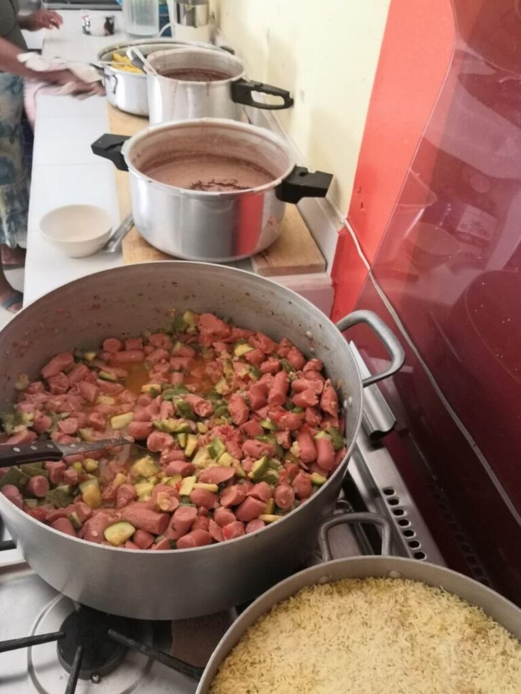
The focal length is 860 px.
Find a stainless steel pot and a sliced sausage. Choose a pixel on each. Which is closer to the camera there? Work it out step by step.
Stainless steel pot: at (205, 208), depth ≈ 123.3 cm
Sliced sausage: at (145, 518), depth ≈ 96.8 cm
Depths: 96.8 < 123.3
Closer: sliced sausage
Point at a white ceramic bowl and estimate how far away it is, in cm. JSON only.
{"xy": [77, 229], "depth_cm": 140.6}
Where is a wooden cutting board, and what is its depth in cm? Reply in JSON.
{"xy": [264, 264], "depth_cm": 133.8}
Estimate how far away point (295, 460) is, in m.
1.06
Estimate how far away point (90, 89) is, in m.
1.86
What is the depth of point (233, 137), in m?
1.40
